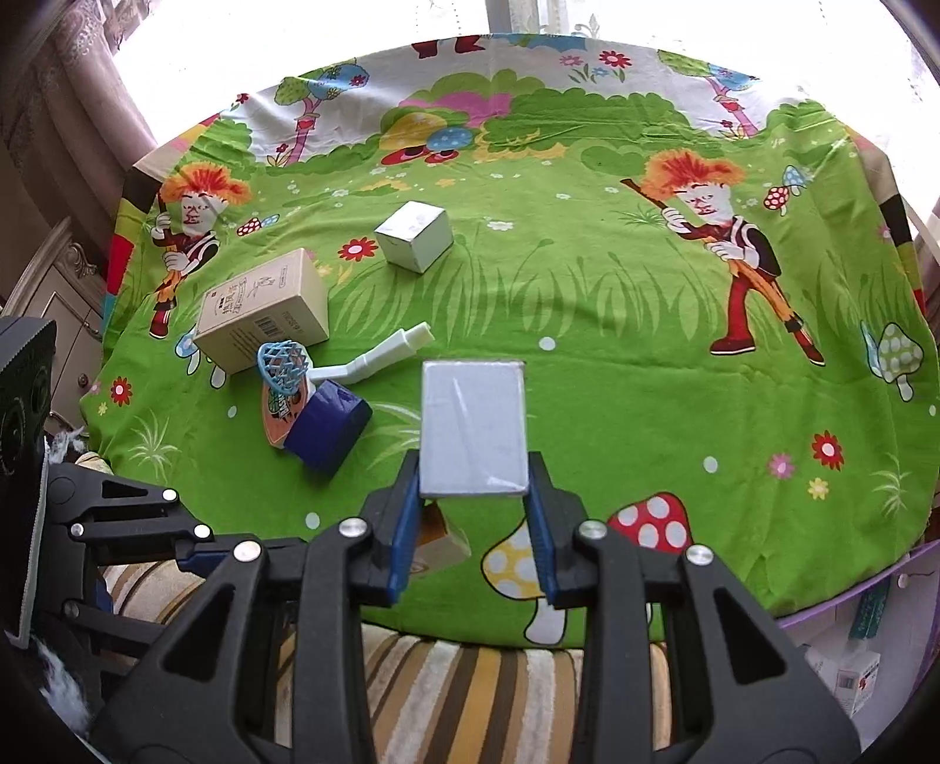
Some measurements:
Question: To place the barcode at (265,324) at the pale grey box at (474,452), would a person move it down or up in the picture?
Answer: down

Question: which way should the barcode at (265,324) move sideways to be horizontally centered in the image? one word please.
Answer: right

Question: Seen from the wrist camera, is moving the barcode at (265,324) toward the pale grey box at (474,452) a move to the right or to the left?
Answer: right

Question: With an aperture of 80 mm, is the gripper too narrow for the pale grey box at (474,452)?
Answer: no

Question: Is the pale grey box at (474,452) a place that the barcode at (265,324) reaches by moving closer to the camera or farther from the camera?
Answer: closer

